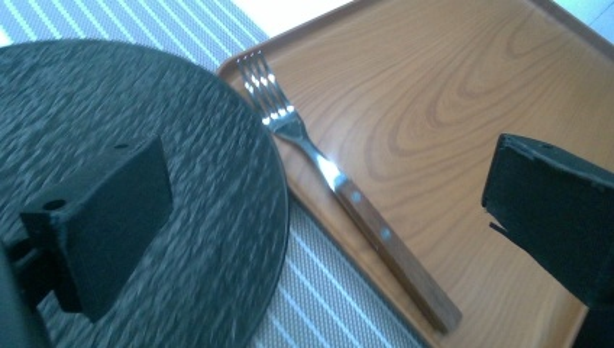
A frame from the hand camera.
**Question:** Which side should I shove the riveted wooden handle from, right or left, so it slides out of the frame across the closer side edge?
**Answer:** left

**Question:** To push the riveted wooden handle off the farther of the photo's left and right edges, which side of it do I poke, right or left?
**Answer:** right

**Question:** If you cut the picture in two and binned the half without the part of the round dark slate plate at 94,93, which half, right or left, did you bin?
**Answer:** right

